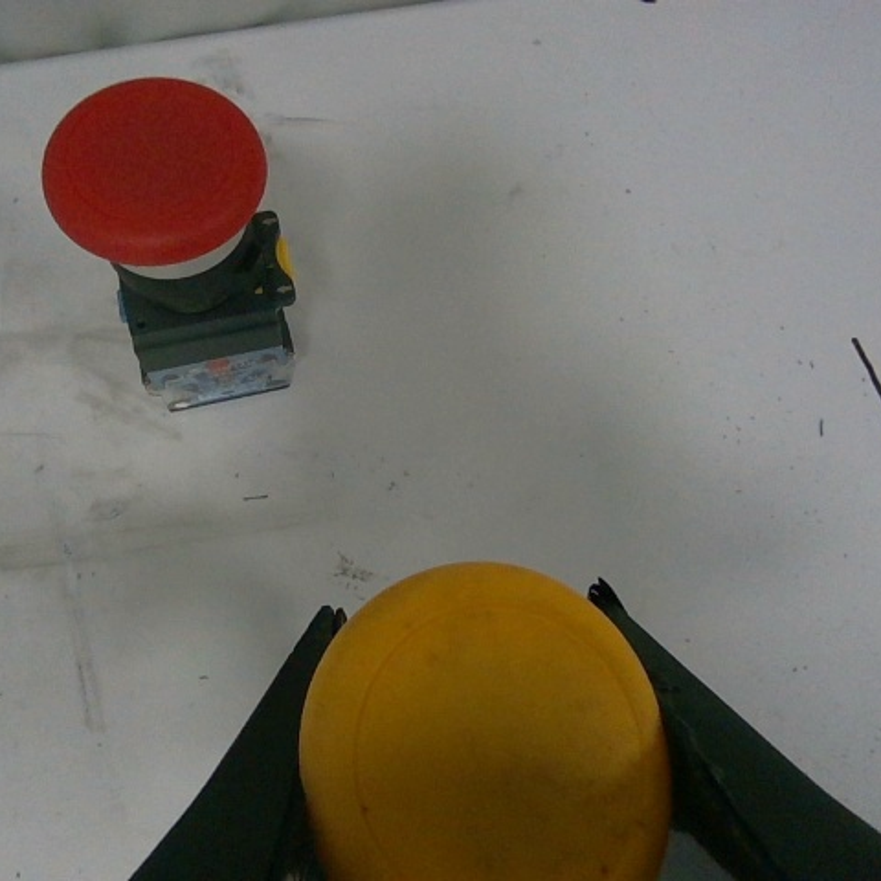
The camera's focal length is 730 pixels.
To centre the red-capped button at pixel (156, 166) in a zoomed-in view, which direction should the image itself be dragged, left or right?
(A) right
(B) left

A

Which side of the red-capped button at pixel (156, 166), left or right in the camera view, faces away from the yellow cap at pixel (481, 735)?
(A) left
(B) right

A

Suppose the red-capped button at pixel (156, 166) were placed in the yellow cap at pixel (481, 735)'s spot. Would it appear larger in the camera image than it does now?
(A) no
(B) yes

B

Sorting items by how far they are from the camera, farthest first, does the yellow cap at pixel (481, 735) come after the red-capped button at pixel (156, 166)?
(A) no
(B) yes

B

